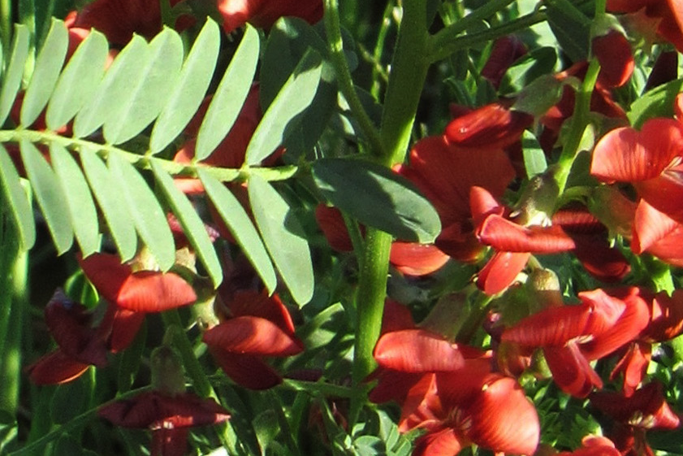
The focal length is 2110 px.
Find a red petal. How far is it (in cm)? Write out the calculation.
Position in the image: (421, 353)
Opposite edges: (375, 349), (483, 356)
Apparent size = √((483 − 375)² + (356 − 349)²) = 108 px
Real size ≈ 1.3 cm
Depth = focal length × real size ÷ apparent size = 2110 × 1.3 ÷ 108 = 25.4 cm
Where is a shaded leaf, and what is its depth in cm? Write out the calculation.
Position in the image: (228, 95)
Opposite edges: (201, 160), (257, 32)
Apparent size = √((257 − 201)² + (160 − 32)²) = 140 px
Real size ≈ 1.8 cm
Depth = focal length × real size ÷ apparent size = 2110 × 1.8 ÷ 140 = 27.1 cm
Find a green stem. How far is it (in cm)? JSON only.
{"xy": [336, 32], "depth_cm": 27.1}
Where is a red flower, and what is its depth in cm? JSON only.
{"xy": [659, 188], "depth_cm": 26.2}
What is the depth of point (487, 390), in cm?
26.3
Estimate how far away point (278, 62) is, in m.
0.276
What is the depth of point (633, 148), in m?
0.258
